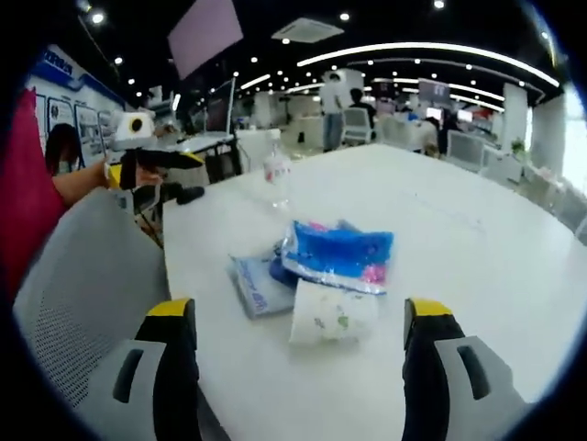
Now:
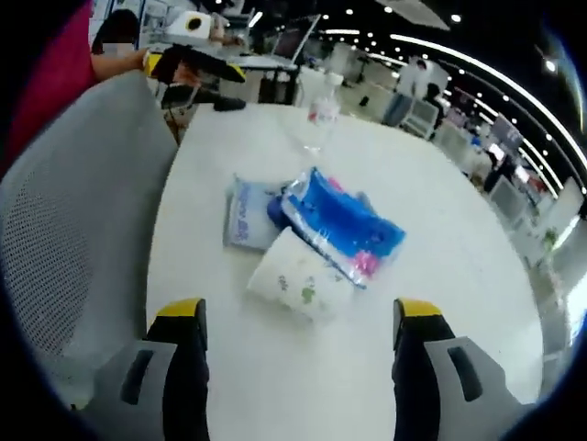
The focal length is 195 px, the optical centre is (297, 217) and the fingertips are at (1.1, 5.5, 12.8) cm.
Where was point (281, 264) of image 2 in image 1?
[310, 309]
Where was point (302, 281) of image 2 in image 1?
[333, 313]
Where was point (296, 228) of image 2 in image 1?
[305, 277]
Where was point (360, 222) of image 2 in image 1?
[353, 245]
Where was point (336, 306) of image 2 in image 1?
[369, 319]
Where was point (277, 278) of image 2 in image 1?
[313, 322]
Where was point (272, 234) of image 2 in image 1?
[286, 291]
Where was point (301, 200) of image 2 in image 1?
[297, 253]
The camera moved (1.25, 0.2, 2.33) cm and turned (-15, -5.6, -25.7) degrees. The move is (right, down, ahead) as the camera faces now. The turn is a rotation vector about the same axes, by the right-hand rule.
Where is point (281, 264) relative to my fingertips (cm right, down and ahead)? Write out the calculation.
In image 1: (310, 309)
Lens distortion: too large to triangulate
Estimated depth: about 14.6 cm
Right of the camera = (x - centre x) * depth / focal length = (281 - 297) * 14.6 / 195 = -1.2 cm
Down from the camera = (y - centre y) * depth / focal length = (264 - 217) * 14.6 / 195 = 3.5 cm
From the fingertips = (right, down, depth) - fingertips = (-1.2, 3.5, 14.6) - (1.1, 5.5, 12.8) = (-2.3, -2.0, 1.8) cm
Between the fingers? no
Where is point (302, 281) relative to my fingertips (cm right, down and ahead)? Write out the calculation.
In image 1: (333, 313)
Lens distortion: too large to triangulate
Estimated depth: about 14.7 cm
Right of the camera: about 0.4 cm
Down from the camera: about 5.0 cm
From the fingertips = (right, down, depth) - fingertips = (0.4, 5.0, 14.7) - (1.1, 5.5, 12.8) = (-0.7, -0.5, 1.9) cm
Between the fingers? no
